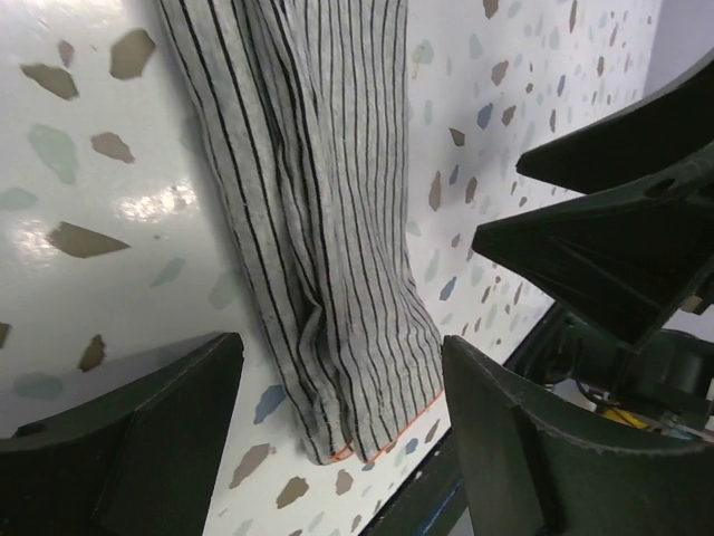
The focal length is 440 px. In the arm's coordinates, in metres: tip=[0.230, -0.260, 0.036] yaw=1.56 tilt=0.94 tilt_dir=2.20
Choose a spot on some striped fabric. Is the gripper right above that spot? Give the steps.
Striped fabric: pixel (296, 80)
Going straight down, the gripper lands at: (315, 331)
Gap right in the image ≈ -0.005 m
Gap up in the image ≈ 0.083 m
Image right, in the arm's axes = (cos(yaw), sin(yaw)) = (cos(1.56), sin(1.56)) = (0.011, 1.000)
Image up, in the arm's axes = (-sin(yaw), cos(yaw)) = (-1.000, 0.011)
Move = gap right × image right + gap up × image up = -0.005 × (0.011, 1.000) + 0.083 × (-1.000, 0.011) = (-0.083, -0.004) m
New position = tip + move = (0.230, -0.260) + (-0.083, -0.004) = (0.147, -0.264) m
Length of the move = √((-0.083)² + (-0.004)²) = 0.083 m
Lined up (within 0.02 m)? 0.083 ≥ 0.02, so no
